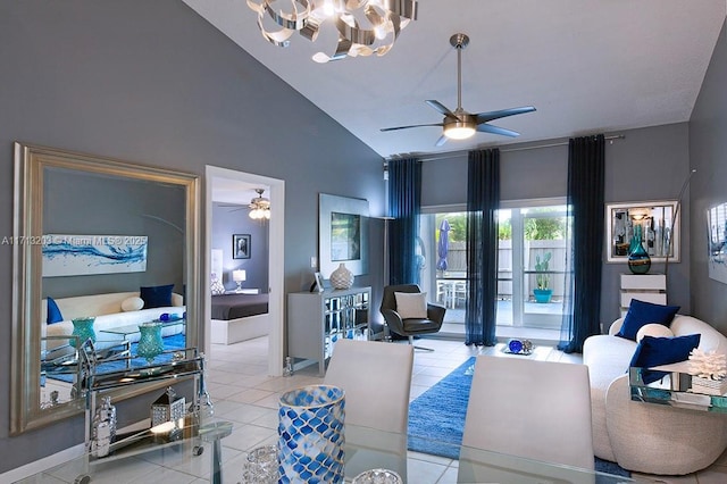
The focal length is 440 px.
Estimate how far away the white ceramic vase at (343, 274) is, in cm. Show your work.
Endpoints: (341, 262), (341, 289)
Real size ≈ 33.8 cm
Size in pixels = 289 - 262 = 27 px
Depth = focal length * real size / size in pixels = 440 * 33.8 / 27 = 550.8 cm
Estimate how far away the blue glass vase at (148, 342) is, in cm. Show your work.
Endpoints: (150, 322), (150, 362)
Real size ≈ 31.8 cm
Size in pixels = 362 - 322 = 40 px
Depth = focal length * real size / size in pixels = 440 * 31.8 / 40 = 349.8 cm
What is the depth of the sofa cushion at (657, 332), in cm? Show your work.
Endpoints: (636, 337), (672, 331)
Real size ≈ 32.2 cm
Size in pixels = sqrt((672 - 636)^2 + (337 - 331)^2) = 36 px
Depth = focal length * real size / size in pixels = 440 * 32.2 / 36 = 393.6 cm
